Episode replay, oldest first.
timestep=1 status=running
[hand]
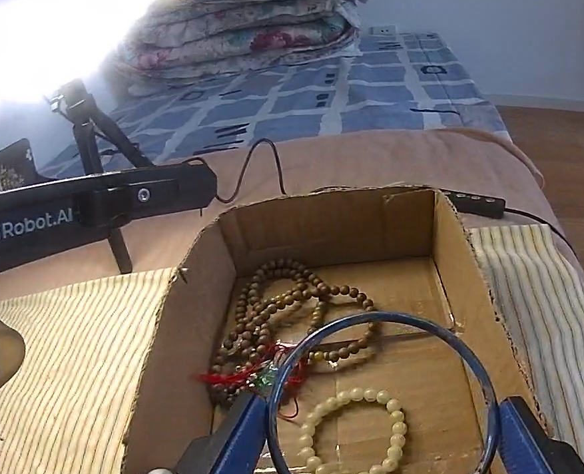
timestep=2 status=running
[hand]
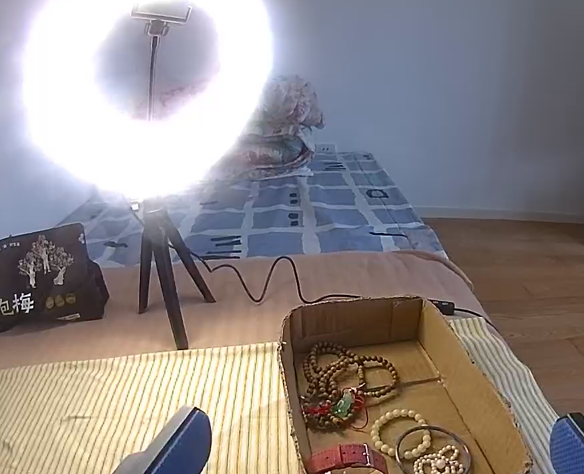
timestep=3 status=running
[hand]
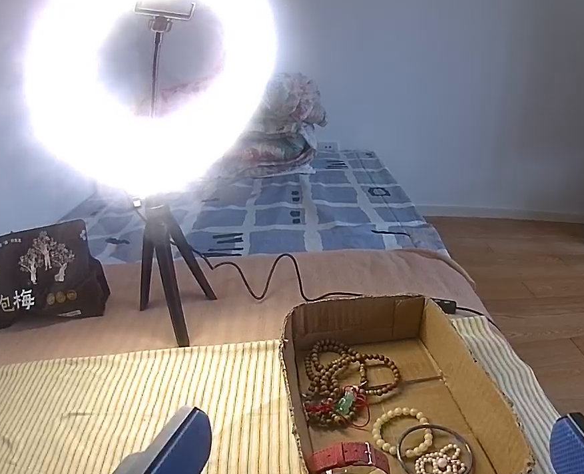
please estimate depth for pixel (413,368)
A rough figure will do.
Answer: 421 millimetres
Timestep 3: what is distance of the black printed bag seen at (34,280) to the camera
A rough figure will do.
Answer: 533 millimetres
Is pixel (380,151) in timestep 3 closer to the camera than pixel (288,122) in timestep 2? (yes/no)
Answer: no
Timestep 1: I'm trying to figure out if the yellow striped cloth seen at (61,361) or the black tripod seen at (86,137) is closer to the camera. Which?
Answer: the yellow striped cloth
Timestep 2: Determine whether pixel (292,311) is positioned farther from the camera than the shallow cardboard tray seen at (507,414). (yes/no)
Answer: yes
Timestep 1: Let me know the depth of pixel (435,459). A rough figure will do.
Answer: 176 millimetres
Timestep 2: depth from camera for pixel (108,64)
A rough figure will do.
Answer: 1366 millimetres
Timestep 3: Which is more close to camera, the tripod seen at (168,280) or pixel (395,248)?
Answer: the tripod seen at (168,280)
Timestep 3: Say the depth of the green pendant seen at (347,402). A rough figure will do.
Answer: 374 millimetres
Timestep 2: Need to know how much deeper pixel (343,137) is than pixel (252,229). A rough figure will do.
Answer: 822 millimetres
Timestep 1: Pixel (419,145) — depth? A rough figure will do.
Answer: 479 millimetres
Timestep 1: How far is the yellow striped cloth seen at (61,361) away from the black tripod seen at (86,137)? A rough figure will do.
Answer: 210 millimetres
